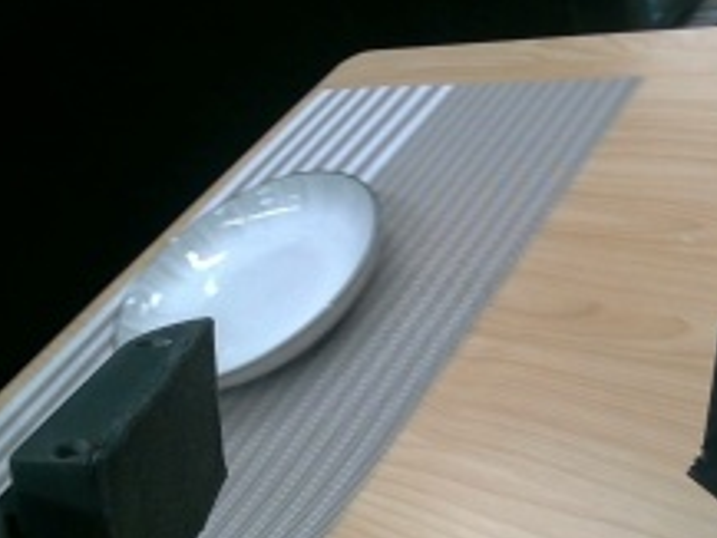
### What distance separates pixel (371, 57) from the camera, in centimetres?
68.0 centimetres

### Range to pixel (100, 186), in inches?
32.7 inches

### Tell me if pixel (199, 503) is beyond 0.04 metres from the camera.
yes

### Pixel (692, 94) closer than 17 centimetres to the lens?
no

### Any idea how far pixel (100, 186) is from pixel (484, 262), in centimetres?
57.5 centimetres

